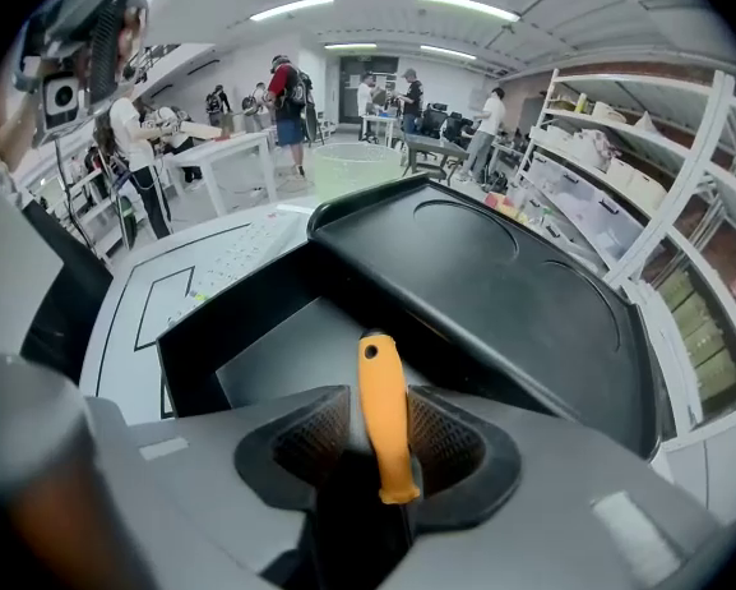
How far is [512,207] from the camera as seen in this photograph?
186.8 centimetres

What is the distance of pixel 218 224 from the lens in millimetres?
244

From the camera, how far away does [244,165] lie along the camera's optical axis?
2.345 m

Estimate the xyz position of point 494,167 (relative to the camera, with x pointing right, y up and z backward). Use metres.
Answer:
(2.588, 2.622, -3.067)

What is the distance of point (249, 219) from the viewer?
0.249 meters

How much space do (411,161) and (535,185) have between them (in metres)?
1.392

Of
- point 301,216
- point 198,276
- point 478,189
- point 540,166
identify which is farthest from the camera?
point 478,189

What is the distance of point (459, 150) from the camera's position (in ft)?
5.063

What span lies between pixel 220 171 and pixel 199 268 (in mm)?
3237

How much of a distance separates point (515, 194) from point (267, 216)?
273.2 cm

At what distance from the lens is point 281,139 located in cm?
184.0

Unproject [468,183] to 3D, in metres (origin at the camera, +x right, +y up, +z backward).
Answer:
(1.705, 1.904, -2.751)

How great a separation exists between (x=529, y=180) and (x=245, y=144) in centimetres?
275.6

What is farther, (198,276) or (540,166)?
(540,166)

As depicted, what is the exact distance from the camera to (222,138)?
104.5 cm

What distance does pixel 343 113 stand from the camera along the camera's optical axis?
461.9 centimetres

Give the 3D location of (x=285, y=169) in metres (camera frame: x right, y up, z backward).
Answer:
(-1.309, 1.938, -2.556)

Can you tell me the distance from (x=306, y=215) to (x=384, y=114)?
4.076 meters

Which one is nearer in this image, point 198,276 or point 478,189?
point 198,276

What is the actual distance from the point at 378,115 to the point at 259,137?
295.6 centimetres

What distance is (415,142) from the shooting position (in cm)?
152.6

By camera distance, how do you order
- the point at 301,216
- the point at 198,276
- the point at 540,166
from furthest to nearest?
the point at 540,166 → the point at 301,216 → the point at 198,276
